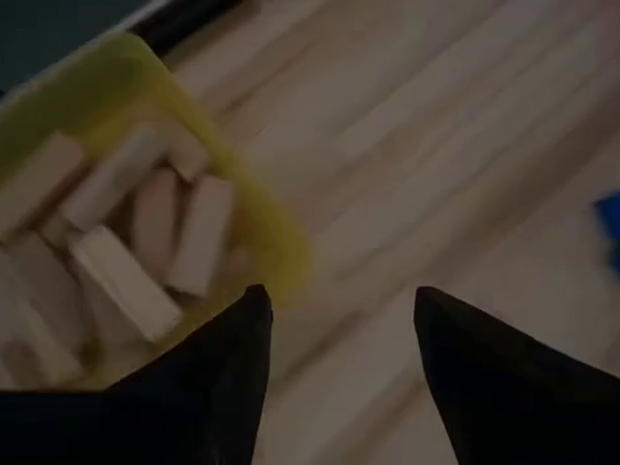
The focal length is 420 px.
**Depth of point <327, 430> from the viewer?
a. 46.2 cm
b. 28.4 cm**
b

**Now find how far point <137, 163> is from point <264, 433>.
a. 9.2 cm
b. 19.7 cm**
b

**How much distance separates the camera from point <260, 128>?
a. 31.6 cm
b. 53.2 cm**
a

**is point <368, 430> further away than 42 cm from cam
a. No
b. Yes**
a

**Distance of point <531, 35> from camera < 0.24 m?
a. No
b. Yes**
a

